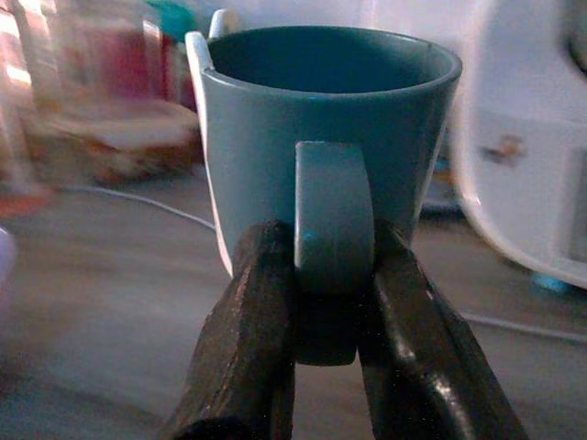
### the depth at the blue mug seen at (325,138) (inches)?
3 inches.

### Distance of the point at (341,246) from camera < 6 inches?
Yes.

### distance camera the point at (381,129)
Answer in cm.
8 centimeters.

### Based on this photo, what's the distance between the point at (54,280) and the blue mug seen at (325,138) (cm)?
25 centimeters.

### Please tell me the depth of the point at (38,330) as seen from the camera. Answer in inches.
8 inches.

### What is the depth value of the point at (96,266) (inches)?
11 inches.

